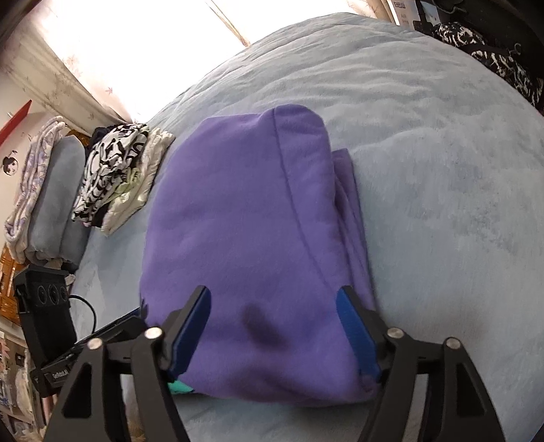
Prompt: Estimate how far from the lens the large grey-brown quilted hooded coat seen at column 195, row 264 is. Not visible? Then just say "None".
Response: None

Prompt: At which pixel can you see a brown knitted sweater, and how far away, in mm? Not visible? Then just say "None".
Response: None

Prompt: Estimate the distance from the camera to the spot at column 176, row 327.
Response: ~74 mm

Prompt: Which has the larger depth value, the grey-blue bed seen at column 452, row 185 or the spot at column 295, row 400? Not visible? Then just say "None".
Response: The grey-blue bed seen at column 452, row 185

